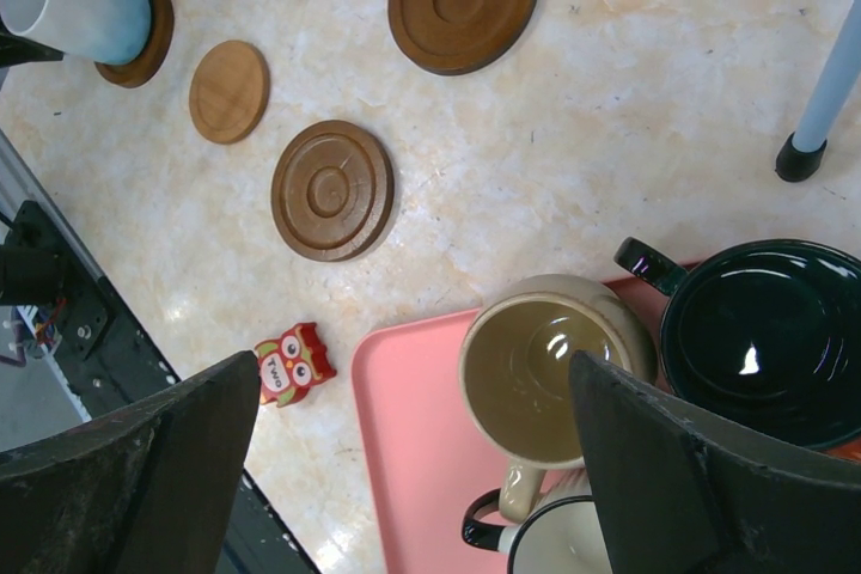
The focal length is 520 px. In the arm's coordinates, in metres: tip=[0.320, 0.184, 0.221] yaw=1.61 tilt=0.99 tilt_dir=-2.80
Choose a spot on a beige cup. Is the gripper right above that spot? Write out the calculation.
Beige cup: pixel (555, 316)
Where the gripper would land: (526, 342)
Error right in the picture ≈ 0.018 m
Error up in the picture ≈ 0.013 m
Picture right, in the arm's axes = (cos(yaw), sin(yaw)) = (cos(1.61), sin(1.61)) = (-0.039, 0.999)
Picture up, in the arm's axes = (-sin(yaw), cos(yaw)) = (-0.999, -0.039)
Move = error right × picture right + error up × picture up = 0.018 × (-0.039, 0.999) + 0.013 × (-0.999, -0.039) = (-0.014, 0.017) m
New position = tip + move = (0.320, 0.184) + (-0.014, 0.017) = (0.306, 0.201) m
Distance to move = √((-0.014)² + 0.017²) = 0.022 m
Lined up (within 0.02 m)? 0.022 ≥ 0.02, so no
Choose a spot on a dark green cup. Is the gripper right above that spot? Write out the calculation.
Dark green cup: pixel (787, 337)
Where the gripper would land: (526, 342)
Error right in the picture ≈ 0.129 m
Error up in the picture ≈ 0.003 m
Picture right, in the arm's axes = (cos(yaw), sin(yaw)) = (cos(1.61), sin(1.61)) = (-0.039, 0.999)
Picture up, in the arm's axes = (-sin(yaw), cos(yaw)) = (-0.999, -0.039)
Move = error right × picture right + error up × picture up = 0.129 × (-0.039, 0.999) + 0.003 × (-0.999, -0.039) = (-0.008, 0.129) m
New position = tip + move = (0.320, 0.184) + (-0.008, 0.129) = (0.312, 0.313) m
Distance to move = √((-0.008)² + 0.129²) = 0.129 m
Lined up (within 0.02 m)? 0.129 ≥ 0.02, so no
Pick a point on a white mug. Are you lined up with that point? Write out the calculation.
White mug: pixel (555, 543)
Where the gripper would land: (526, 342)
Error right in the picture ≈ 0.021 m
Error up in the picture ≈ -0.093 m
Picture right, in the arm's axes = (cos(yaw), sin(yaw)) = (cos(1.61), sin(1.61)) = (-0.039, 0.999)
Picture up, in the arm's axes = (-sin(yaw), cos(yaw)) = (-0.999, -0.039)
Move = error right × picture right + error up × picture up = 0.021 × (-0.039, 0.999) + (-0.093) × (-0.999, -0.039) = (0.092, 0.025) m
New position = tip + move = (0.320, 0.184) + (0.092, 0.025) = (0.412, 0.209) m
Distance to move = √(0.092² + 0.025²) = 0.095 m
Lined up (within 0.02 m)? 0.095 ≥ 0.02, so no
